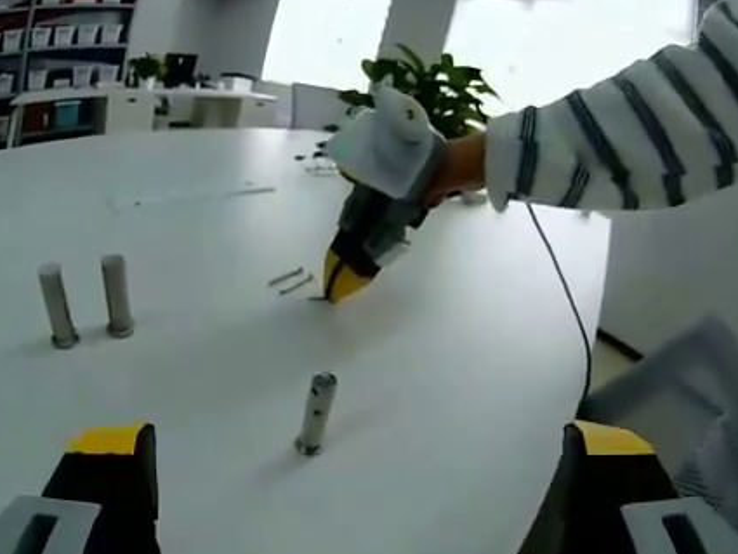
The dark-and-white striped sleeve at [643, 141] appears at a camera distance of 0.209 m.
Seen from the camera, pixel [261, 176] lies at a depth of 0.696 m.
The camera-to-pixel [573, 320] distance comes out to 0.472 m.
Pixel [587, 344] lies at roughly 0.409 m from the camera.
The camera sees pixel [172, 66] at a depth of 2.783 m.
